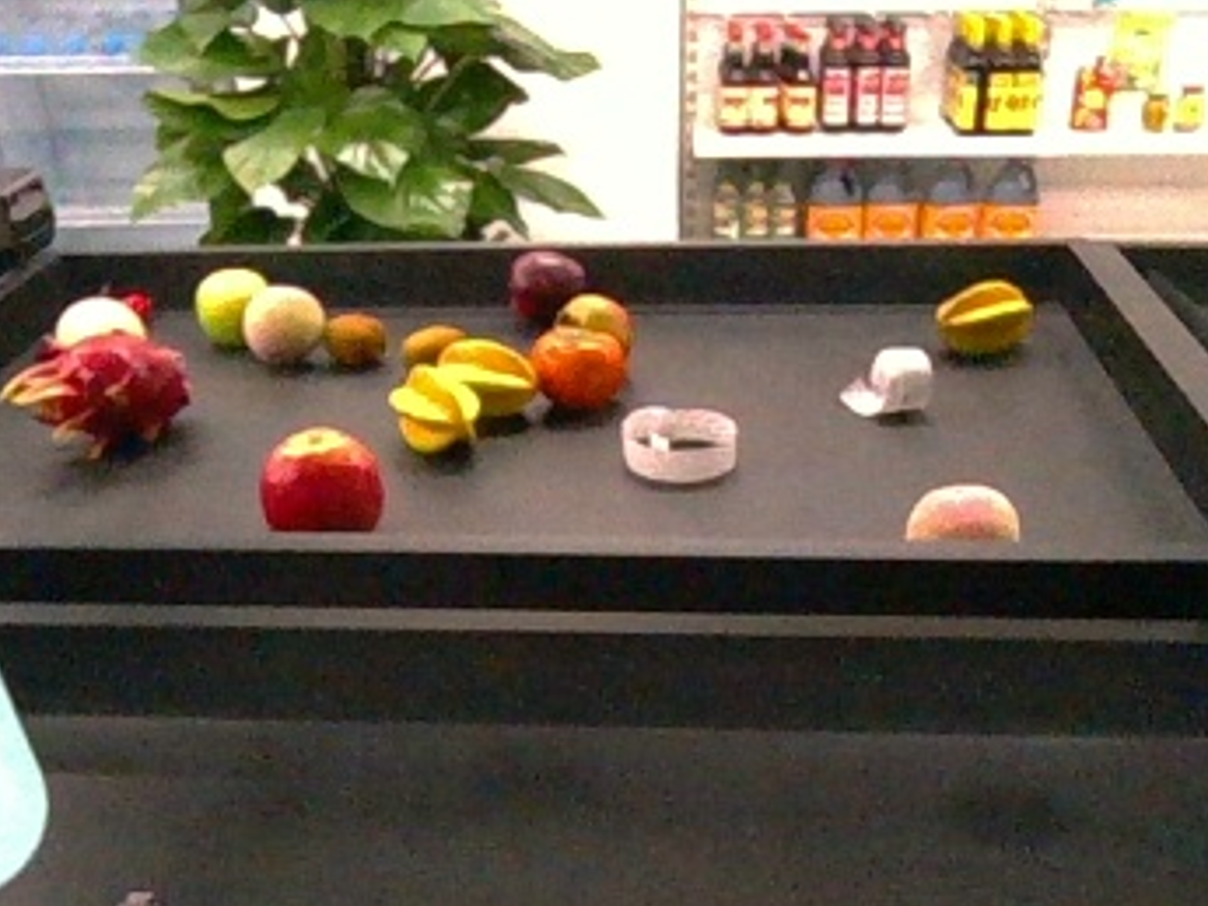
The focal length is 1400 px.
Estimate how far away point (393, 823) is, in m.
0.783
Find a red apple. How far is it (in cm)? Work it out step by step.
Location: (316, 480)
Opposite edges: (260, 479), (379, 479)
Size in pixels = 379 − 260 = 119 px
True size ≈ 8.7 cm
Depth = focal length × true size ÷ size in pixels = 1400 × 8.7 ÷ 119 = 102.4 cm
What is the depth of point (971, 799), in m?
0.795
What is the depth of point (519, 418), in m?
1.277
